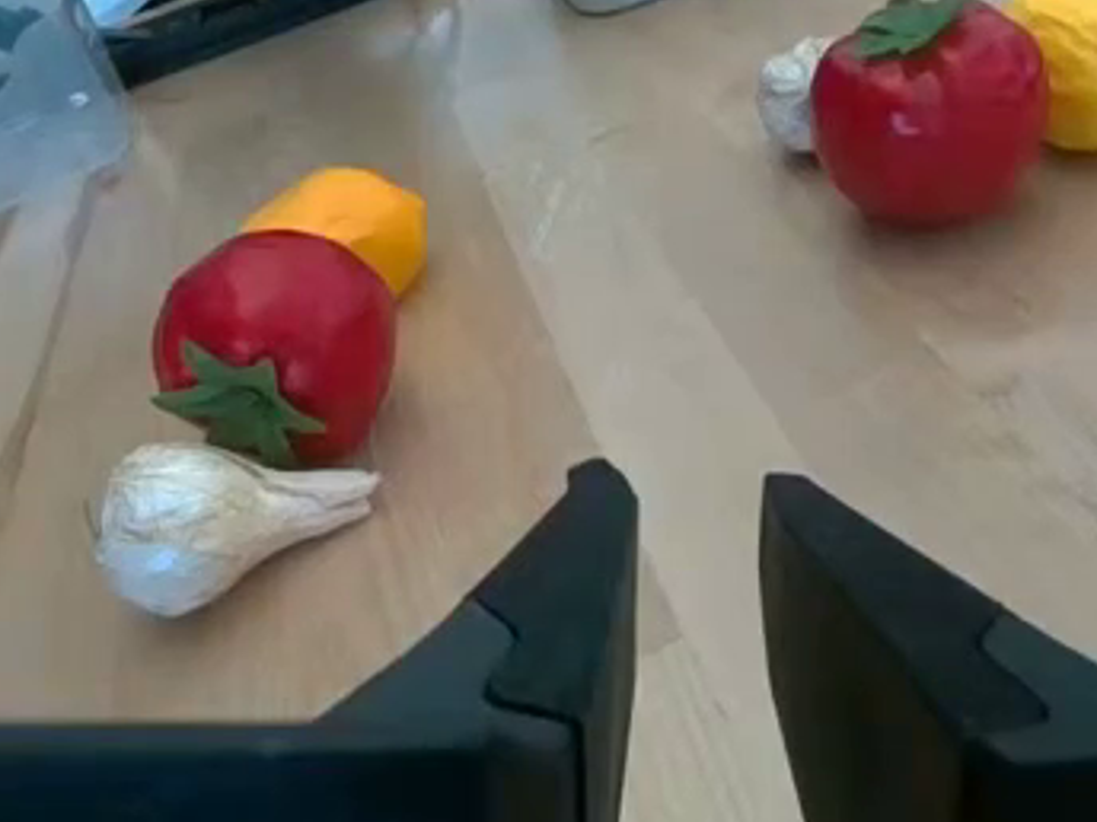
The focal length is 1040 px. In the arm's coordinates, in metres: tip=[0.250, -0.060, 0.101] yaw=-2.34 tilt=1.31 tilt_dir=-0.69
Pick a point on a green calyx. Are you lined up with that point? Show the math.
Green calyx: at (234, 403)
Where the gripper would land, going straight down: below the picture
Gap right in the picture ≈ -0.139 m
Gap up in the picture ≈ 0.141 m
Picture right, in the arm's axes = (cos(yaw), sin(yaw)) = (cos(-2.34), sin(-2.34)) = (-0.696, -0.718)
Picture up, in the arm's axes = (-sin(yaw), cos(yaw)) = (0.718, -0.696)
Move = gap right × picture right + gap up × picture up = -0.139 × (-0.696, -0.718) + 0.141 × (0.718, -0.696) = (0.198, 0.002) m
Goal = tip + move = (0.250, -0.060) + (0.198, 0.002) = (0.448, -0.058) m
Distance to move = √(0.198² + 0.002²) = 0.198 m
Lined up (within 0.02 m)? 0.198 ≥ 0.02, so no
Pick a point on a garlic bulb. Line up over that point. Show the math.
Garlic bulb: at (205, 514)
Where the gripper would land, going straight down: below the picture
Gap right in the picture ≈ -0.140 m
Gap up in the picture ≈ 0.106 m
Picture right, in the arm's axes = (cos(yaw), sin(yaw)) = (cos(-2.34), sin(-2.34)) = (-0.696, -0.718)
Picture up, in the arm's axes = (-sin(yaw), cos(yaw)) = (0.718, -0.696)
Move = gap right × picture right + gap up × picture up = -0.140 × (-0.696, -0.718) + 0.106 × (0.718, -0.696) = (0.174, 0.027) m
Goal = tip + move = (0.250, -0.060) + (0.174, 0.027) = (0.424, -0.033) m
Distance to move = √(0.174² + 0.027²) = 0.176 m
Lined up before moving (within 0.02 m)? 0.176 ≥ 0.02, so no
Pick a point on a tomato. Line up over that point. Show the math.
Tomato: at (275, 313)
Where the gripper would land, going straight down: below the picture
Gap right in the picture ≈ -0.121 m
Gap up in the picture ≈ 0.153 m
Picture right, in the arm's axes = (cos(yaw), sin(yaw)) = (cos(-2.34), sin(-2.34)) = (-0.696, -0.718)
Picture up, in the arm's axes = (-sin(yaw), cos(yaw)) = (0.718, -0.696)
Move = gap right × picture right + gap up × picture up = -0.121 × (-0.696, -0.718) + 0.153 × (0.718, -0.696) = (0.194, -0.020) m
Goal = tip + move = (0.250, -0.060) + (0.194, -0.020) = (0.444, -0.080) m
Distance to move = √(0.194² + (-0.020)²) = 0.195 m
Lined up before moving (within 0.02 m)? 0.195 ≥ 0.02, so no
